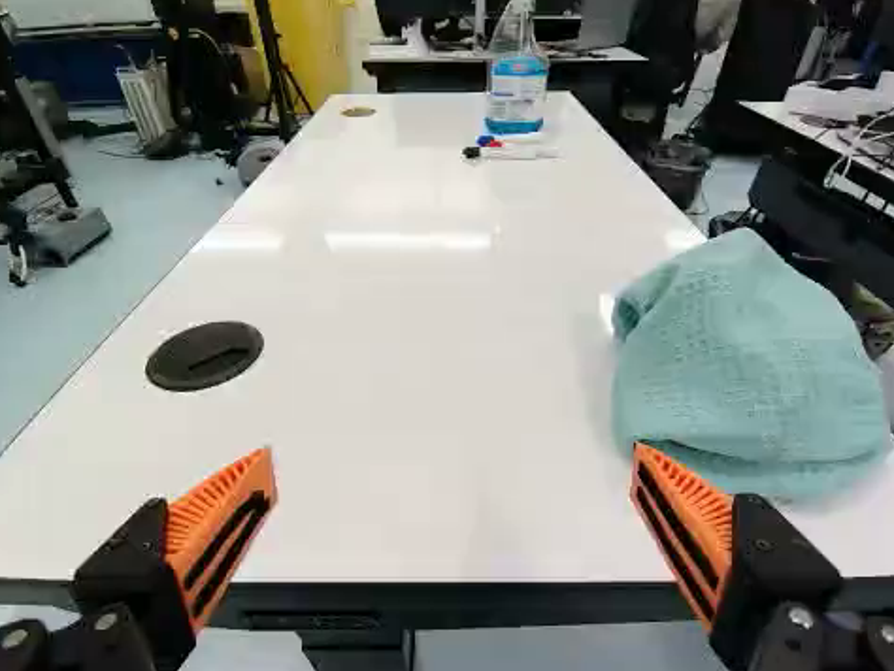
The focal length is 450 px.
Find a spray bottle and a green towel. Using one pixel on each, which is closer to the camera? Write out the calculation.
Spray bottle: pixel (517, 57), depth ≈ 77.7 cm
Green towel: pixel (747, 364), depth ≈ 26.9 cm
Comparison: 26.9 < 77.7
Answer: green towel
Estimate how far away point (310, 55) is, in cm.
378.5
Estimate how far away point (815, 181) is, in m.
0.85
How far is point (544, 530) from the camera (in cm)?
25.0
